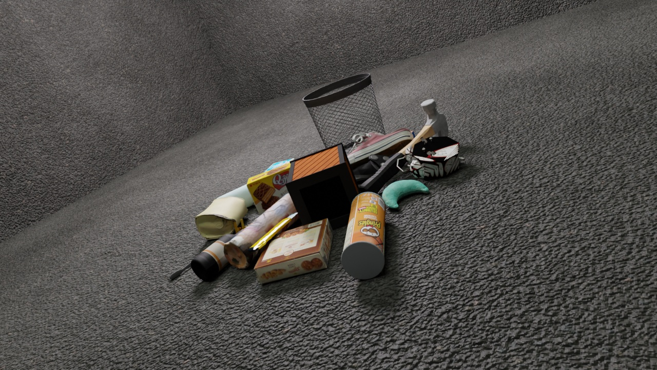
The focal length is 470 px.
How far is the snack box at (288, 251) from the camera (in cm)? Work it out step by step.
Edge pixels: (254, 265), (332, 242)
Real size across the view ≈ 16.8 cm
Size in the image = √((332 - 254)² + (265 - 242)²) = 81 px
Distance from the camera = focal length · real size / size in the image = 470 · 16.8 / 81 = 97.5 cm
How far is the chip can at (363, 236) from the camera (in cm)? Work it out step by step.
Edge pixels: (364, 192), (363, 280)
Real size across the view ≈ 16.8 cm
Size in the image = √((364 - 363)² + (280 - 192)²) = 88 px
Distance from the camera = focal length · real size / size in the image = 470 · 16.8 / 88 = 89.7 cm
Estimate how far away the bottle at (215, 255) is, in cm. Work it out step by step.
Edge pixels: (192, 270), (235, 235)
Real size across the view ≈ 13.0 cm
Size in the image = √((235 - 192)² + (270 - 235)²) = 55 px
Distance from the camera = focal length · real size / size in the image = 470 · 13.0 / 55 = 111.1 cm
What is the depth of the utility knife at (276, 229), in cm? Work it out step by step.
Edge pixels: (252, 250), (297, 212)
Real size across the view ≈ 13.1 cm
Size in the image = √((297 - 252)² + (250 - 212)²) = 59 px
Distance from the camera = focal length · real size / size in the image = 470 · 13.1 / 59 = 104.4 cm
